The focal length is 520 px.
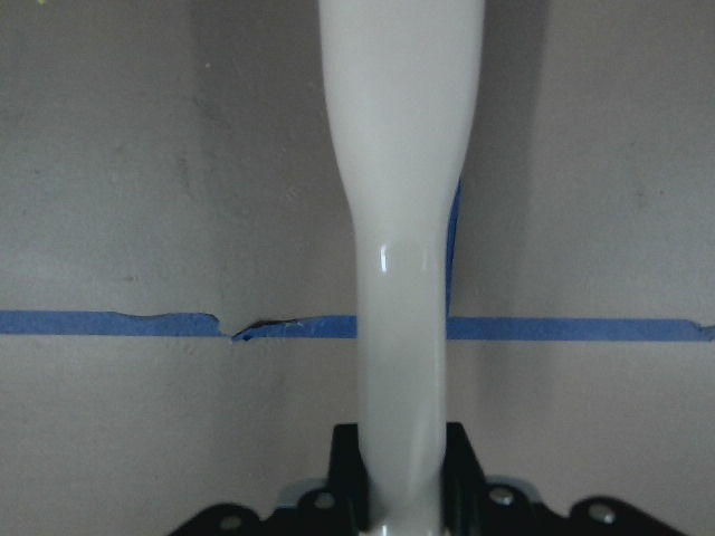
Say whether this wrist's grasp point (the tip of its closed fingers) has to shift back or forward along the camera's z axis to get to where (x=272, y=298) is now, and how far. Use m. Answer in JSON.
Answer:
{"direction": "forward", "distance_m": 0.035}

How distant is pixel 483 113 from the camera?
0.575 feet

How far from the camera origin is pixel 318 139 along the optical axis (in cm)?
17.6

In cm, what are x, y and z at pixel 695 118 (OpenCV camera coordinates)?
(11.6, -5.2, 17.9)

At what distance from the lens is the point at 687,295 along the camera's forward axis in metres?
0.20

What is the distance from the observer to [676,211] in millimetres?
190

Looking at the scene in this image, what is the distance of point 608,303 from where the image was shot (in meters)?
0.20

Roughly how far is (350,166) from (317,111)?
0.183ft

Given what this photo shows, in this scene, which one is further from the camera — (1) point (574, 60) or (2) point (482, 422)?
(2) point (482, 422)

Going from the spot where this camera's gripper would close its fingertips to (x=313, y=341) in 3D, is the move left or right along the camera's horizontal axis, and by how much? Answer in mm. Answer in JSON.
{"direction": "left", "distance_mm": 30}

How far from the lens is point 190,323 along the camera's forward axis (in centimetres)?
19.8

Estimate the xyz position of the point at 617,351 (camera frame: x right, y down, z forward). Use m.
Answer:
(0.104, 0.033, 0.210)

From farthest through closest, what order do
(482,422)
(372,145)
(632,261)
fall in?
(482,422) > (632,261) > (372,145)

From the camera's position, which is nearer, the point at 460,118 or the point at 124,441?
the point at 460,118

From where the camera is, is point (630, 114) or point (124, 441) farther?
point (124, 441)

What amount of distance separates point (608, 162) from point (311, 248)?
0.361ft

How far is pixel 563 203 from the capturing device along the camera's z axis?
0.19 meters

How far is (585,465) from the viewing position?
0.23 metres

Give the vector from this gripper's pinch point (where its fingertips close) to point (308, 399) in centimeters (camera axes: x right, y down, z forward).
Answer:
(-3.3, -0.5, 5.1)

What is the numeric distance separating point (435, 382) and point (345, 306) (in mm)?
73

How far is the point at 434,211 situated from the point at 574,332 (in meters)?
0.11

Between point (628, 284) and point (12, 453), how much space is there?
0.26m

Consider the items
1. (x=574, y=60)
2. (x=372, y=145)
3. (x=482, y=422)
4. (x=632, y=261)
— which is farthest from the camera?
(x=482, y=422)

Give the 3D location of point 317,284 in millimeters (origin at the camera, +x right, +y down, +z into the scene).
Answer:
(-15, 5, 195)

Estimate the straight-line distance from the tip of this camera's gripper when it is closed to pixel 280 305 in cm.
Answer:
7.1

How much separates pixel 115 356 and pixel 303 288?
7.9 centimetres

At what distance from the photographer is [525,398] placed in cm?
21.5
